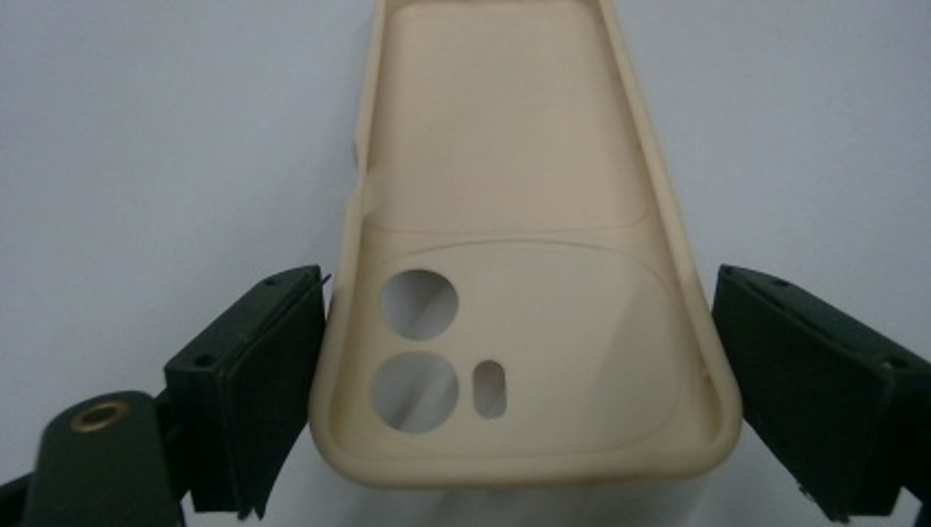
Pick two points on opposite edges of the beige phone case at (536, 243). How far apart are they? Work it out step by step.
Physical span: about 6.9 cm
Endpoints: (343, 243), (686, 243)
Span in the image = 686 - 343 = 343 px
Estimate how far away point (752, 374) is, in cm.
7.9
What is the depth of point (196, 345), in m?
0.064
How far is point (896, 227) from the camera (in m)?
0.128
